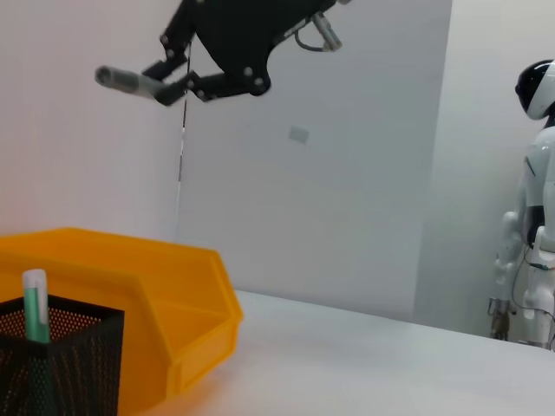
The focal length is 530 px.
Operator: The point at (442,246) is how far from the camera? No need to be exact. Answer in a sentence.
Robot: Its depth is about 225cm.
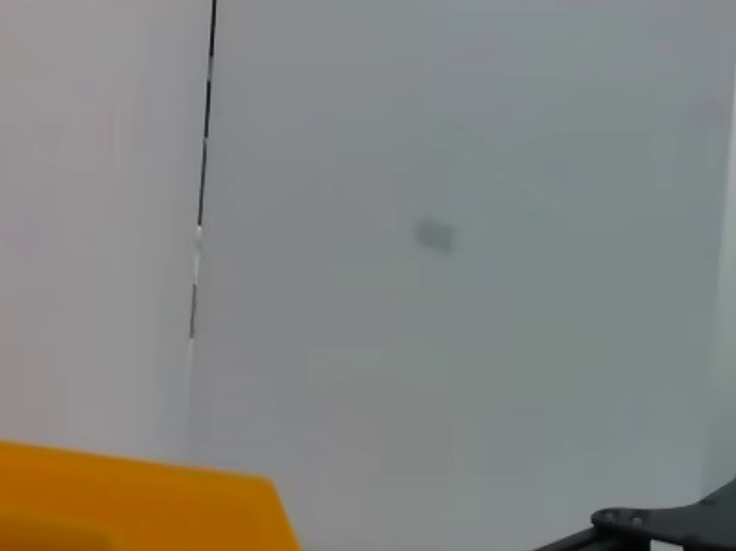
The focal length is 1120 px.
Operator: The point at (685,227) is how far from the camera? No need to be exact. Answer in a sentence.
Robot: Its depth is about 80cm.
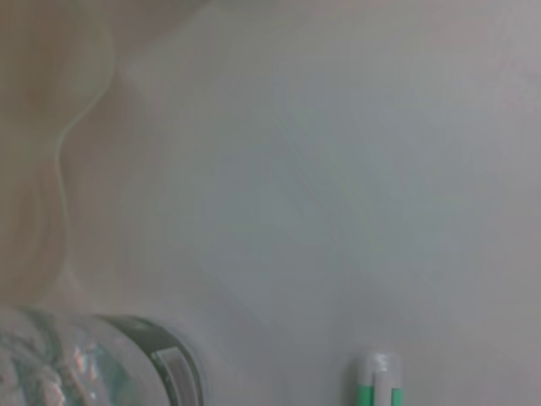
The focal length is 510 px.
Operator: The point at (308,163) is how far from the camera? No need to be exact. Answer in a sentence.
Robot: Its depth is about 21cm.
